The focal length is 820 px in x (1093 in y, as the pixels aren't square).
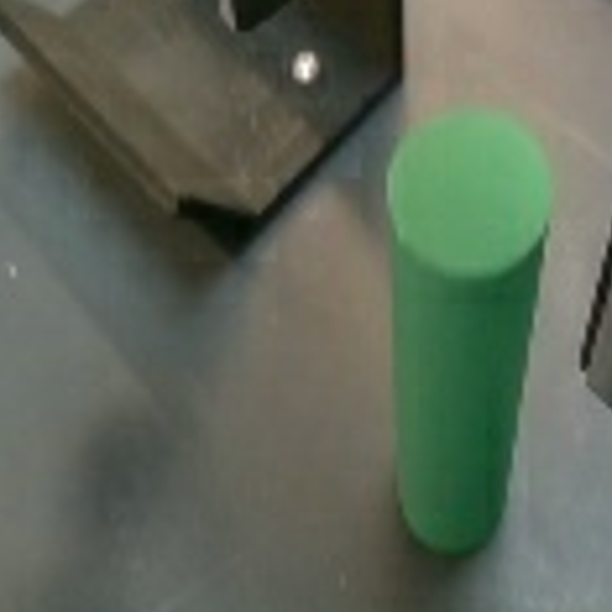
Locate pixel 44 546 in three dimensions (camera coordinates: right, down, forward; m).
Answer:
(-0.075, 0.053, 0.246)

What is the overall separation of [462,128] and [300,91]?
0.491ft

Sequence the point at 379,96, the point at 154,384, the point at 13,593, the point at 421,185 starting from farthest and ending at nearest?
the point at 379,96
the point at 154,384
the point at 13,593
the point at 421,185

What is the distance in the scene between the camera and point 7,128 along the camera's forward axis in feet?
1.06

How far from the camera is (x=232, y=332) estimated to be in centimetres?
27.1

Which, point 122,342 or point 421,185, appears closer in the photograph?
point 421,185

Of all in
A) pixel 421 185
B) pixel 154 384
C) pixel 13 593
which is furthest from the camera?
pixel 154 384

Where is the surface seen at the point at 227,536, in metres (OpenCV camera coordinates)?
(-0.022, 0.050, 0.240)

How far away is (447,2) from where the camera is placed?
32.9 centimetres

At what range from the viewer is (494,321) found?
0.16 metres

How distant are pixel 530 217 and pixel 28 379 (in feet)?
0.59

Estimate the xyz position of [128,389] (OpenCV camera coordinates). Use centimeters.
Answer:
(-5.6, 2.0, 26.6)

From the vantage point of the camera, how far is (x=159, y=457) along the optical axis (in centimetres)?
25.4

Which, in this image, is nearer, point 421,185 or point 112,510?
point 421,185

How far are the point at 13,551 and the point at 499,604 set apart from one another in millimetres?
141

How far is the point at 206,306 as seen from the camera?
27.7 centimetres

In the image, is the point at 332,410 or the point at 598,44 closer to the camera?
the point at 332,410

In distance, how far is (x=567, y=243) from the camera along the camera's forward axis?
270mm

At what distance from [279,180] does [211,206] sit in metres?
0.03

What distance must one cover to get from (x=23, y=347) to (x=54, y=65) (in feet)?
0.23

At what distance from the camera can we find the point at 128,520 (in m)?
0.25

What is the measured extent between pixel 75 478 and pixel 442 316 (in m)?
0.14

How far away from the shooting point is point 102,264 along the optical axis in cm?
28.9
